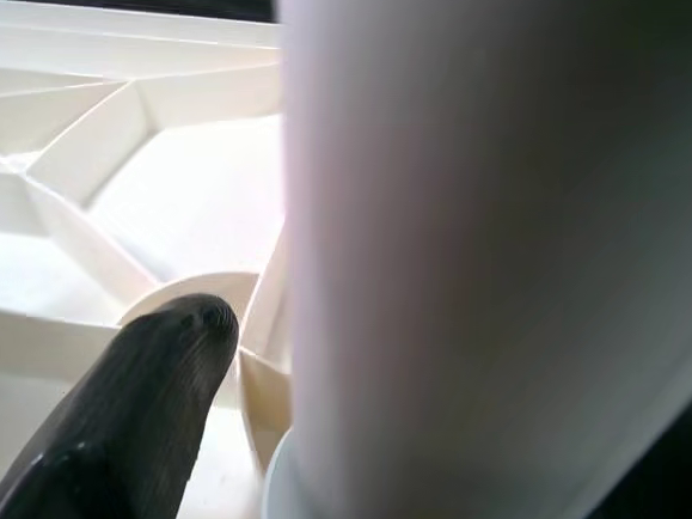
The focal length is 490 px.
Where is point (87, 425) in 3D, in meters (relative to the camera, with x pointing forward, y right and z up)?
(0.058, -0.031, -0.020)

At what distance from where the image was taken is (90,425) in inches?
2.28

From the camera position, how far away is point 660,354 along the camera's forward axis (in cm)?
6.3

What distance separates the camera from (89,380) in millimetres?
65

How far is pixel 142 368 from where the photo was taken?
67 mm

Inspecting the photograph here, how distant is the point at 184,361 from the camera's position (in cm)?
7.3

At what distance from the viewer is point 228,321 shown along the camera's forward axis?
9.5 centimetres

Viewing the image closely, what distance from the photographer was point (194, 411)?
73 millimetres

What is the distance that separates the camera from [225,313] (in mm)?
94

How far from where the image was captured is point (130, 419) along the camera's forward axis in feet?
0.197
